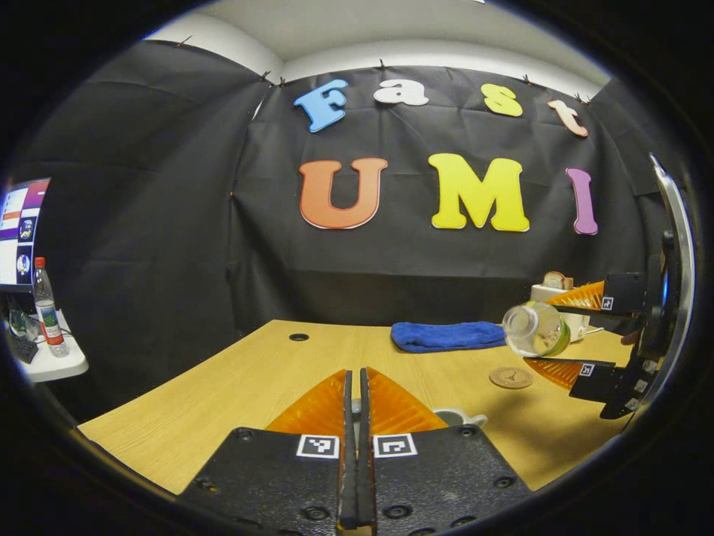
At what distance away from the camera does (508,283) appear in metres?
0.633

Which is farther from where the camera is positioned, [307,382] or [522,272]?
[522,272]

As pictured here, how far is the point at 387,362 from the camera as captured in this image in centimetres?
45.2

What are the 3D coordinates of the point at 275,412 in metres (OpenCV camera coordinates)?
(-0.112, 0.224, 0.255)

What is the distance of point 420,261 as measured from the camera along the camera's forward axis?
2.265 feet

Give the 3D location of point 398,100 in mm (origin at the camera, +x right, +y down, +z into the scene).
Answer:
(168, -764, 719)

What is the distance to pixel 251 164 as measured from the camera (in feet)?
2.597

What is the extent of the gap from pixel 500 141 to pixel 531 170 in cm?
16.5

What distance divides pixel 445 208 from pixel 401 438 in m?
0.728

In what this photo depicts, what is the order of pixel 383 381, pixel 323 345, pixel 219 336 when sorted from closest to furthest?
pixel 383 381, pixel 323 345, pixel 219 336

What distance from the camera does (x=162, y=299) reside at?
1.834 ft

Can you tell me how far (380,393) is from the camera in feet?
0.368

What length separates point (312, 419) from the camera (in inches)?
3.37

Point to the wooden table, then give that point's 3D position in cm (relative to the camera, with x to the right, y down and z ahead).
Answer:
[212,388], at (-23.3, 21.8, 28.2)

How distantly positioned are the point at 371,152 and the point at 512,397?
86.6cm

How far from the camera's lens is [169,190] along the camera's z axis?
0.561 m

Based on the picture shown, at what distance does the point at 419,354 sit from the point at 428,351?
2.5cm

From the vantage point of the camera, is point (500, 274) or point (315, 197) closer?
point (500, 274)
